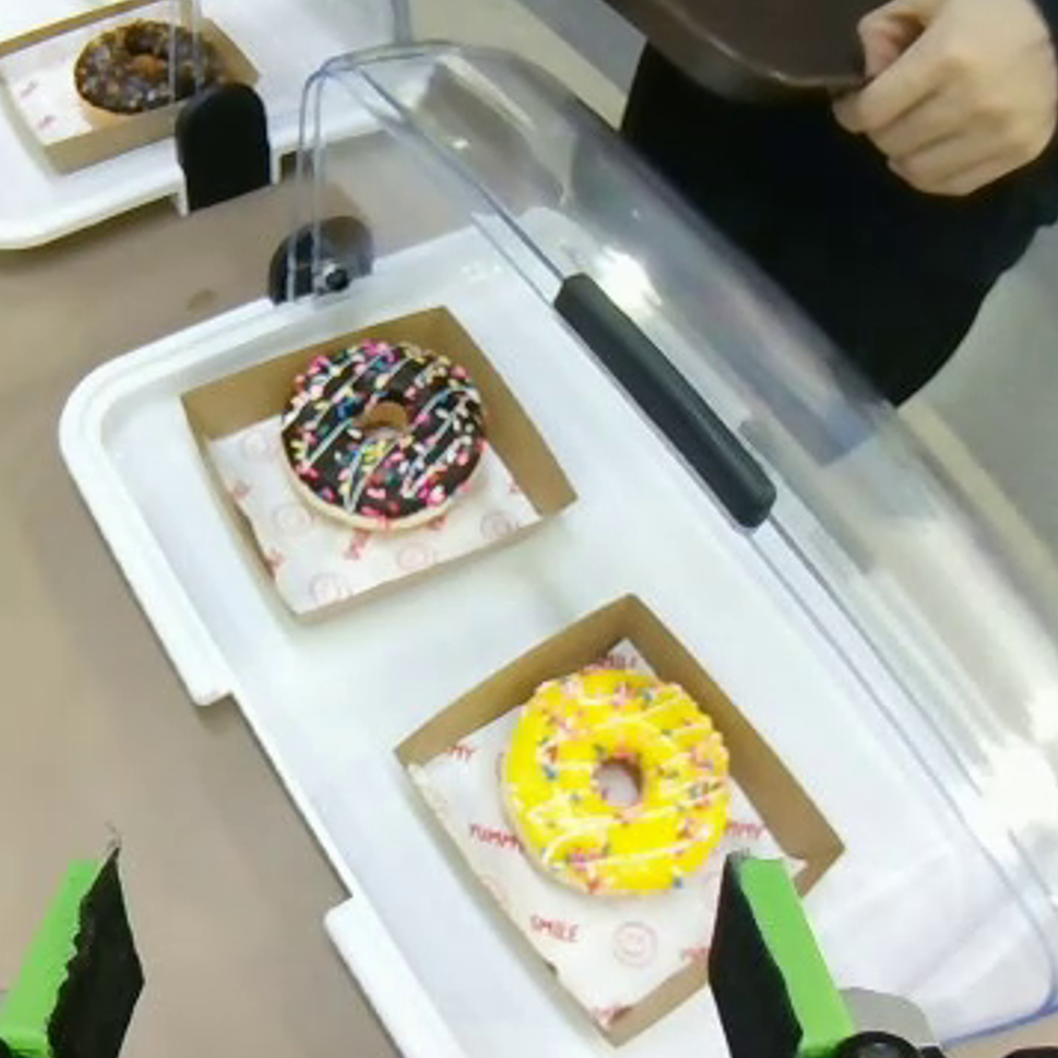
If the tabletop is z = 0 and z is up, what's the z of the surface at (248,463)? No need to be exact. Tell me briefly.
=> Its height is 2 centimetres.
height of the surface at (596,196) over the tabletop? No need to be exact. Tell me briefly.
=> It's 18 centimetres up.
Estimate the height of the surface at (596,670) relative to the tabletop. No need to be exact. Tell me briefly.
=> It's 3 centimetres up.
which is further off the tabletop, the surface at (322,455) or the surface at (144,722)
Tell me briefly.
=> It's the surface at (322,455).
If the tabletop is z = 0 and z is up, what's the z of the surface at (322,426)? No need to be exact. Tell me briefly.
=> Its height is 4 centimetres.
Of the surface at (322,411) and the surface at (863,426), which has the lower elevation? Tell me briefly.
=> The surface at (322,411) is lower.
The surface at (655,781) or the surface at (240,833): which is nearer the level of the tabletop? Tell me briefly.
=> It's the surface at (240,833).
